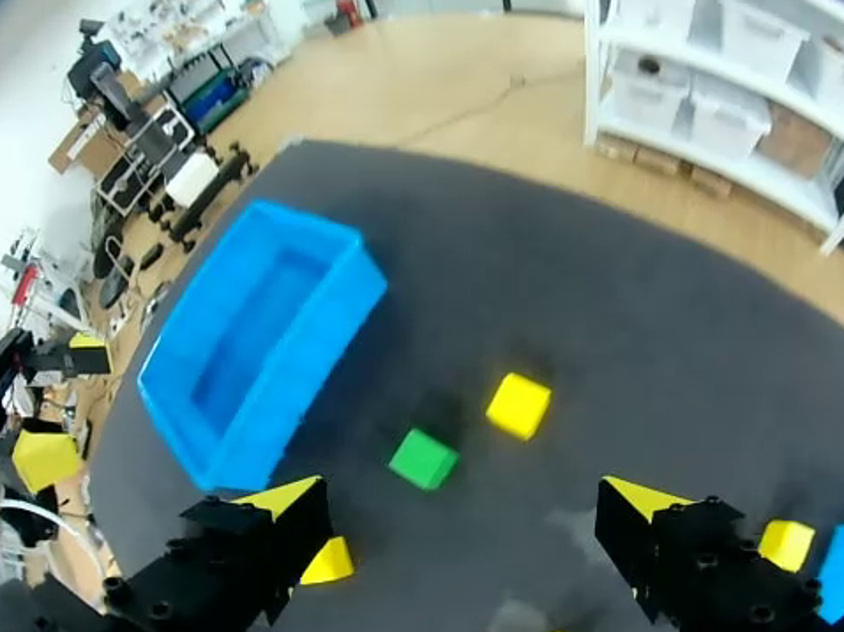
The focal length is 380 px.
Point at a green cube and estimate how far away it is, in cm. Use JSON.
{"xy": [422, 461], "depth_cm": 22.8}
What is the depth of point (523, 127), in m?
1.417
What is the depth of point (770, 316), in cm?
24.1
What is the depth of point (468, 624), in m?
0.209
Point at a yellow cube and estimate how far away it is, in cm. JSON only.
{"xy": [518, 408], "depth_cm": 22.9}
